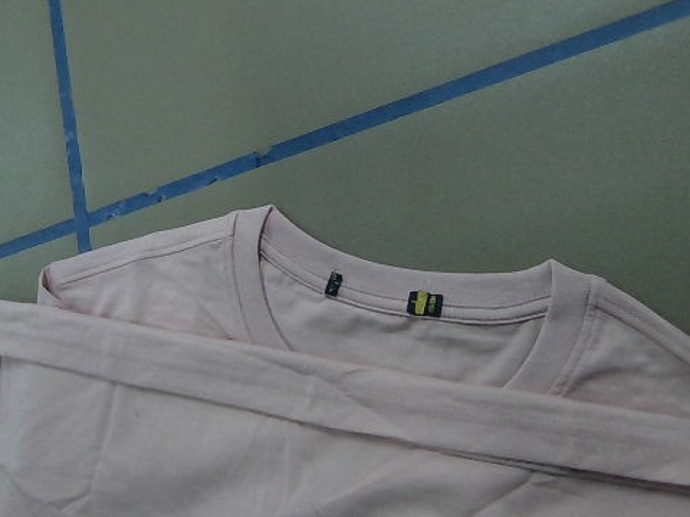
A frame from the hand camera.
**Do you think pixel (390, 404) or pixel (252, 78) is closer to the camera?**
pixel (390, 404)

**Do you think pixel (511, 276) or pixel (325, 32) is closer to the camera?**
pixel (511, 276)

**Give me the range from the camera to pixel (561, 25). Use meters. Just the number.**
0.333

**I want to know how far pixel (206, 349) is from the camera. Use meters. Just the number.**
0.367

**From where this photo was taken, how far away is pixel (373, 219)? Use meters. Just the number.**
0.351

